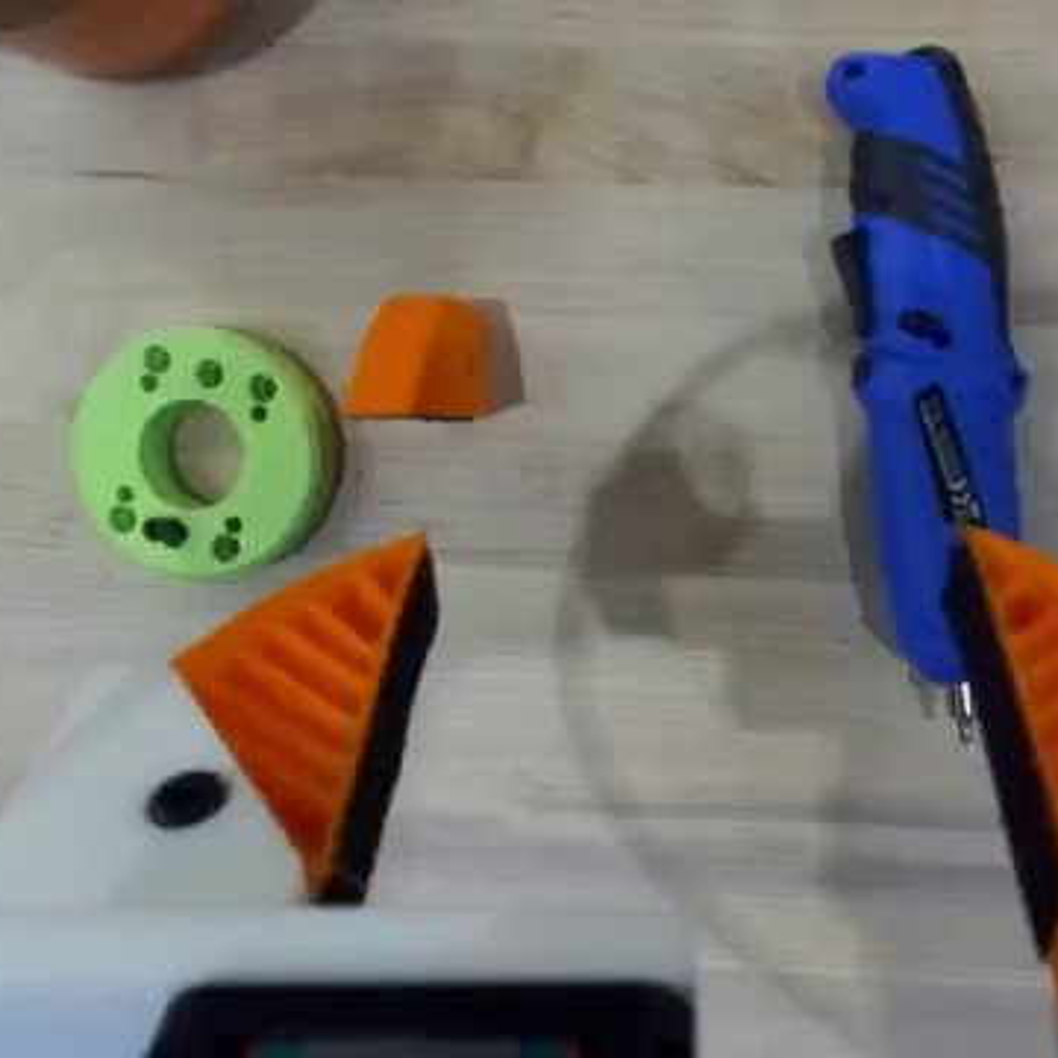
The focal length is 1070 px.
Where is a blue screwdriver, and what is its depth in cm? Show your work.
Pixel: (938, 380)
Edges: (862, 404), (1025, 383)
Apparent size = √((1025 - 862)² + (404 - 383)²) = 164 px
True size ≈ 5.2 cm
Depth = focal length · true size / apparent size = 1070 · 5.2 / 164 = 33.9 cm
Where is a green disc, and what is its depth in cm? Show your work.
Pixel: (180, 368)
Edges: (74, 451), (336, 451)
Apparent size = 336 - 74 = 262 px
True size ≈ 9.1 cm
Depth = focal length · true size / apparent size = 1070 · 9.1 / 262 = 37.2 cm
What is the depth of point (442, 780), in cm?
39.8
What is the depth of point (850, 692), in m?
0.385
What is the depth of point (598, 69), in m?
0.374
